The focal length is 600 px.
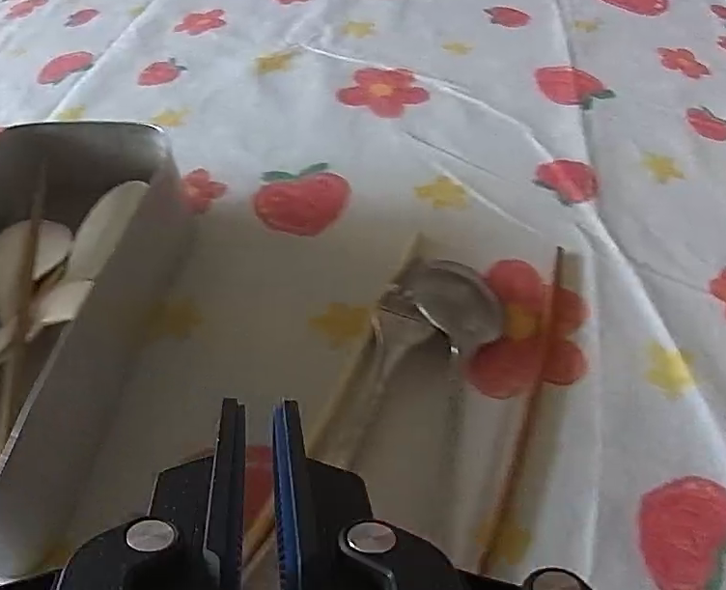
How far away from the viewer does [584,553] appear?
0.191m

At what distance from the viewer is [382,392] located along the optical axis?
9.20 inches

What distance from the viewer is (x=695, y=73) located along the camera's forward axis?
372 mm

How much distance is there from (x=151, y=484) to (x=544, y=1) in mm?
454

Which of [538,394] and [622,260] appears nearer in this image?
[538,394]

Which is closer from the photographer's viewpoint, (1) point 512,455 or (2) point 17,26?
(1) point 512,455

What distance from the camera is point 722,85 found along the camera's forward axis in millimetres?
364

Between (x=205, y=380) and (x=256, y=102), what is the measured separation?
0.645 ft

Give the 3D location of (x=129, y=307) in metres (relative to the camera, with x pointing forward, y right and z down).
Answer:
(0.231, -0.095, 0.006)

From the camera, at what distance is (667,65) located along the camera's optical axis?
1.238 feet

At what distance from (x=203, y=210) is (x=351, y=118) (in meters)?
0.107

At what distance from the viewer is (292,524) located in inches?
3.33

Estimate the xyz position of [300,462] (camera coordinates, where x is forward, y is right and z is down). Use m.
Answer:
(0.099, -0.010, 0.029)

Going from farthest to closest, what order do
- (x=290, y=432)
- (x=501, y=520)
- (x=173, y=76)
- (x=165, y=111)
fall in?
(x=173, y=76)
(x=165, y=111)
(x=501, y=520)
(x=290, y=432)

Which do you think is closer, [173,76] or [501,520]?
[501,520]

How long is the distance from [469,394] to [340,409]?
52 millimetres

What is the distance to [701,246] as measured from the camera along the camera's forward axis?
0.274 metres

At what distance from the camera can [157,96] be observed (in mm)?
372

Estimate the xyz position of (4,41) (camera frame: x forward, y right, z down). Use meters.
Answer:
(0.467, -0.343, -0.252)

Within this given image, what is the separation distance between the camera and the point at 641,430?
0.218 meters

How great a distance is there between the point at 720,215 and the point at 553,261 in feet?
0.377

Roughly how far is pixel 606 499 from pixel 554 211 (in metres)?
0.147

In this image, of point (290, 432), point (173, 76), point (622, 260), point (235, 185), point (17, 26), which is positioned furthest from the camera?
point (17, 26)
